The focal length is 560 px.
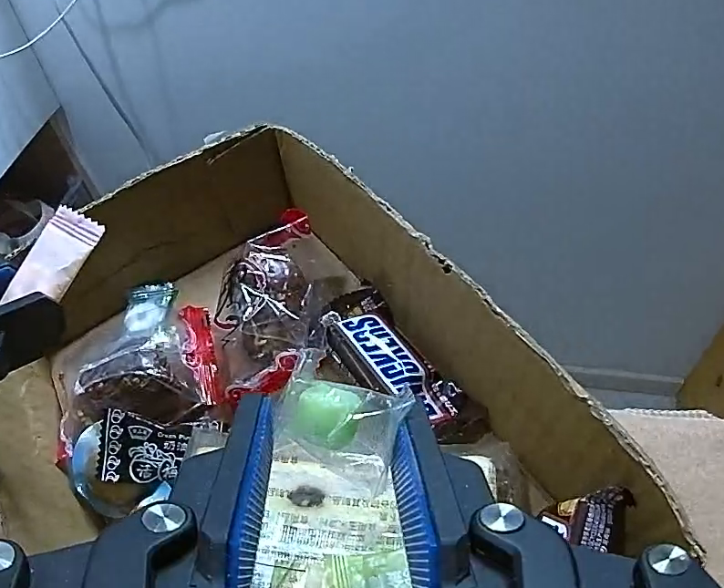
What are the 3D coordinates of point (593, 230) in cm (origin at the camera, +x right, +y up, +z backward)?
(28.2, 7.5, -64.2)

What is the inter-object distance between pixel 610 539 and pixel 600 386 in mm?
827

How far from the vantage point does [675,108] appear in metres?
0.485

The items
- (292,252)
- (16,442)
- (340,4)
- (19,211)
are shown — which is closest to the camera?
(16,442)

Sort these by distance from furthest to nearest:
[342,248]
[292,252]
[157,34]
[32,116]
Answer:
[32,116], [157,34], [342,248], [292,252]

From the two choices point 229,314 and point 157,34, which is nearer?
point 229,314

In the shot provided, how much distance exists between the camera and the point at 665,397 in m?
0.868

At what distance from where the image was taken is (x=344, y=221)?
9.61 inches

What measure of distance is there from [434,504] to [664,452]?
0.163 m

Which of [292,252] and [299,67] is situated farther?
[299,67]

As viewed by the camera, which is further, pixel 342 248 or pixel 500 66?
pixel 500 66

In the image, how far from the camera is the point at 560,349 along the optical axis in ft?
2.798

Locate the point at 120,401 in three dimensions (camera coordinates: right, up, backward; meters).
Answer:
(-0.096, -0.044, -0.209)

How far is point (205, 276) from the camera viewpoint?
27.8 cm

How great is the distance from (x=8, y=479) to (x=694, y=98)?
60.9 centimetres

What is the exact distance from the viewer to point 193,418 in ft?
0.703

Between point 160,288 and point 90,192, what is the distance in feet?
2.103

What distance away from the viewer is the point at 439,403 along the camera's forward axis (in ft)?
0.686

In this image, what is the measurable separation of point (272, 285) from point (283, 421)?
0.113m

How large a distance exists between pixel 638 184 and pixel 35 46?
2.510 feet

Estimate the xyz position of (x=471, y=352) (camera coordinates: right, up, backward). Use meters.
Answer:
(0.039, -0.021, -0.198)

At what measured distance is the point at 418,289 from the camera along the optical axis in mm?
214

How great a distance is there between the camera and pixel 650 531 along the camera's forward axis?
14.1 cm
